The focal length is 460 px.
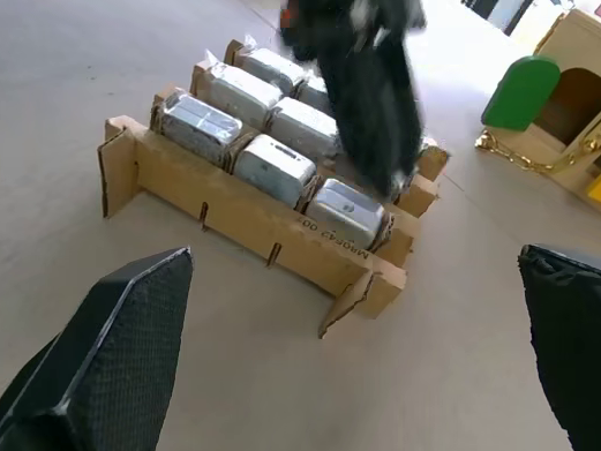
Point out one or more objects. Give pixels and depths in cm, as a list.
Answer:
- tray (225, 213): 25.6 cm

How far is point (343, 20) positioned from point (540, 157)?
298mm

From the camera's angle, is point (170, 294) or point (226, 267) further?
point (226, 267)

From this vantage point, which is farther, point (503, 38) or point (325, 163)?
point (503, 38)

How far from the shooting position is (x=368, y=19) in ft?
0.665

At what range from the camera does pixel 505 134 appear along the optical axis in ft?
1.372

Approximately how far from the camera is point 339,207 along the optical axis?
25.2 cm

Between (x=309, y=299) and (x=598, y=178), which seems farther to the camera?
(x=598, y=178)

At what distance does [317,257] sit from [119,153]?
0.117m

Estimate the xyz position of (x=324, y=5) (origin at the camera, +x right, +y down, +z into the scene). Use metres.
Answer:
(0.011, -0.095, 0.197)

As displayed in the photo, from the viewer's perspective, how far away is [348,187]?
0.867ft

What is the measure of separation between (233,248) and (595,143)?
0.325m

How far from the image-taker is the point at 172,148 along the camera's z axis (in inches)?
10.04

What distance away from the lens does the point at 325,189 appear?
0.842 feet

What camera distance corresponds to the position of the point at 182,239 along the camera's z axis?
257 millimetres

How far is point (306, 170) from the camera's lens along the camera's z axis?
0.838ft

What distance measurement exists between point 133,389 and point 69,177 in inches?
8.82

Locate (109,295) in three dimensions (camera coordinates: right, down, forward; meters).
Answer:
(-0.030, 0.011, 0.072)
